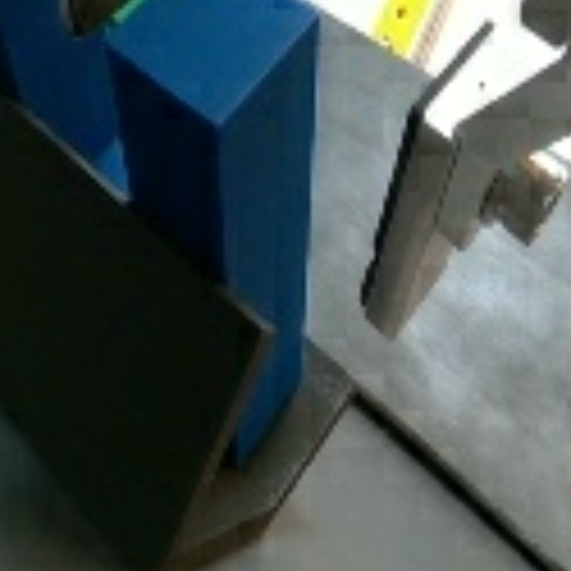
Prompt: Which of these two is further from the camera: the spot at (107, 322), the spot at (509, 390)?
Response: the spot at (509, 390)

Prompt: Quick one: the spot at (89, 6) nearer the lens than the spot at (57, 93)?
Response: yes

Prompt: how about the spot at (194, 2), is it farther than 34 cm from the camera
Response: no

Prompt: does the spot at (134, 358) exceed 6.9 cm in distance from the camera
Response: yes

Prompt: The spot at (486, 312) — depth in cm?
Response: roughly 40.2 cm

